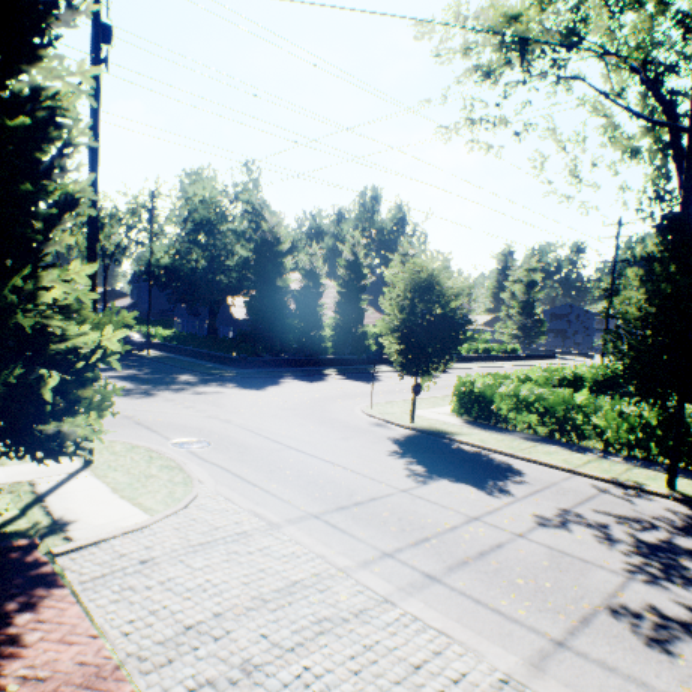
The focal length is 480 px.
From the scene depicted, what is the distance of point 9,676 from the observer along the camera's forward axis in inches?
171

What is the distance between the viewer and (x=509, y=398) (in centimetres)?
1833

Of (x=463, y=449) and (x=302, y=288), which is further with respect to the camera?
(x=302, y=288)

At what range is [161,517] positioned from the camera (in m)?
8.28

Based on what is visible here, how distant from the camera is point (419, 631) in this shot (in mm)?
5946

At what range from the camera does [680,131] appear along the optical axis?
1696cm

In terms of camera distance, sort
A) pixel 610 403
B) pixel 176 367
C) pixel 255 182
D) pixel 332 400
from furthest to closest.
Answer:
pixel 255 182
pixel 176 367
pixel 332 400
pixel 610 403

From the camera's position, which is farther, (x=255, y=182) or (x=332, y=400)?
(x=255, y=182)

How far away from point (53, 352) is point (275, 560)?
4.75 metres

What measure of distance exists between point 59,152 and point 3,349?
325 centimetres

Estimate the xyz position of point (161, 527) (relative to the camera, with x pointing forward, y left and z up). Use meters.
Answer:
(7.98, 3.22, -3.17)

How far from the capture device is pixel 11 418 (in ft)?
21.4

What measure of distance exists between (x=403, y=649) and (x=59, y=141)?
31.0 ft

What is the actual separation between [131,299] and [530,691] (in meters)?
73.4

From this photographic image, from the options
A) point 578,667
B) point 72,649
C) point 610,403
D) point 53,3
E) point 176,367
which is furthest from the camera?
point 176,367

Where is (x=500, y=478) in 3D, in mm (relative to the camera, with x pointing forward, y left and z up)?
(12701, -3956, -3474)

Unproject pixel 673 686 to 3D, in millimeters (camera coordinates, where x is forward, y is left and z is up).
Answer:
(5505, -3618, -3816)

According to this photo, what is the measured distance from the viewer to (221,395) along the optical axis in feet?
70.3

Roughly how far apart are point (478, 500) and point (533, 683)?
5.66 m

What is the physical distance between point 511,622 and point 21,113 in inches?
389

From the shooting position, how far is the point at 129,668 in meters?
4.81

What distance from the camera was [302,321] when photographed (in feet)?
119

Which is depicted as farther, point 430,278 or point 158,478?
point 430,278
